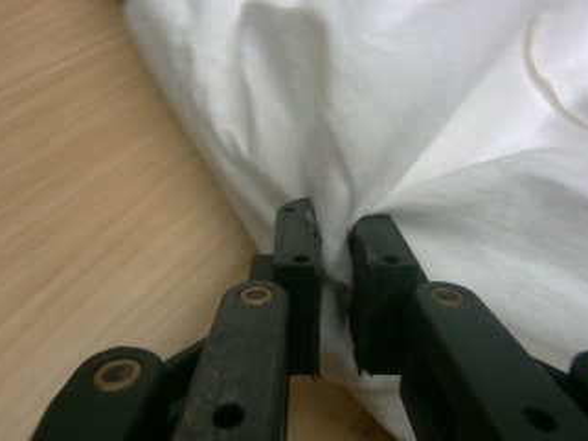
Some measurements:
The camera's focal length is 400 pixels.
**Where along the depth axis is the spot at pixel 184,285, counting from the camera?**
13.6 centimetres

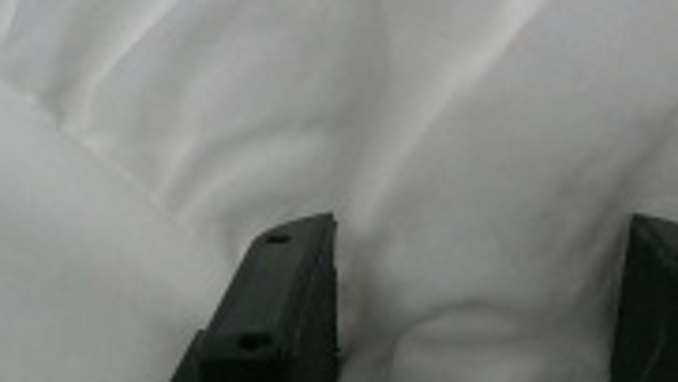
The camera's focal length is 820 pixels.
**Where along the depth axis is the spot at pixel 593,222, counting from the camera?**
11.0 centimetres

